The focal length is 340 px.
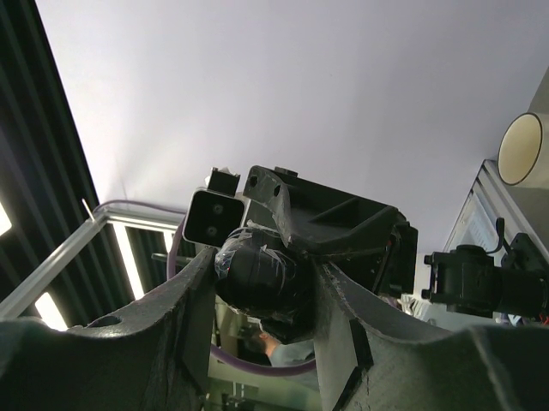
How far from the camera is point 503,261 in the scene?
54.0cm

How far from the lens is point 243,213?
10.81 inches

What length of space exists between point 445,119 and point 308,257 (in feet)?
2.03

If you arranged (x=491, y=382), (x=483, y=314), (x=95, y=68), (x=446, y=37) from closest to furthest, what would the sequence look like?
1. (x=491, y=382)
2. (x=483, y=314)
3. (x=446, y=37)
4. (x=95, y=68)

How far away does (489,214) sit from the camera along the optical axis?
0.62 meters

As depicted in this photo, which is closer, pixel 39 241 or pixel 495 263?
pixel 495 263

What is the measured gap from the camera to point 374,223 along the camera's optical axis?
0.513 feet

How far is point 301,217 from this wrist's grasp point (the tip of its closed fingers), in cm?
2.6

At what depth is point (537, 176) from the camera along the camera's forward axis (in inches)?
14.90

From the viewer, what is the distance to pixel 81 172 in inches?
88.36

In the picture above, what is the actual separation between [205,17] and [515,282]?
2.097ft

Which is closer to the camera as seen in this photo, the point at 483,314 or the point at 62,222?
the point at 483,314

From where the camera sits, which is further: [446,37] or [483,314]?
[446,37]

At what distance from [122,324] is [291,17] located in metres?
0.62

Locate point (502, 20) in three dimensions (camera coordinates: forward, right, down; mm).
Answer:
(524, 359, -296)

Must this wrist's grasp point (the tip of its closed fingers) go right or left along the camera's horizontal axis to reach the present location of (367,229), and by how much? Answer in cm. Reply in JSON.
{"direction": "right", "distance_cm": 4.6}

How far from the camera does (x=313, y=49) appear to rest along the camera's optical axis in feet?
1.97

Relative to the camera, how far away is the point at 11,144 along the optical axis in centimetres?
179.3

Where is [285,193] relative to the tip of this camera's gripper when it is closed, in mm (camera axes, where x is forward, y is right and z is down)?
(29, 9, -28)

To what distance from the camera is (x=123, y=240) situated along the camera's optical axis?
2.91 metres

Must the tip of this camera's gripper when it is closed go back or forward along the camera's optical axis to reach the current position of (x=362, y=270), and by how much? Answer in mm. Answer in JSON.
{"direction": "forward", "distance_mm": 32}

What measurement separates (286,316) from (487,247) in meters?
0.62

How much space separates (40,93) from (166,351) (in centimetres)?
233.4

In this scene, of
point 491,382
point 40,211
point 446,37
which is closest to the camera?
point 491,382

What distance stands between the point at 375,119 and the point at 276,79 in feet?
0.68

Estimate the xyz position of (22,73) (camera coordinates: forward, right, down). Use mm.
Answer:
(1752, -1327, -714)

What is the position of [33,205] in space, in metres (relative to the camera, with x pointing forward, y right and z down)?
(1.993, -1.448, -0.014)
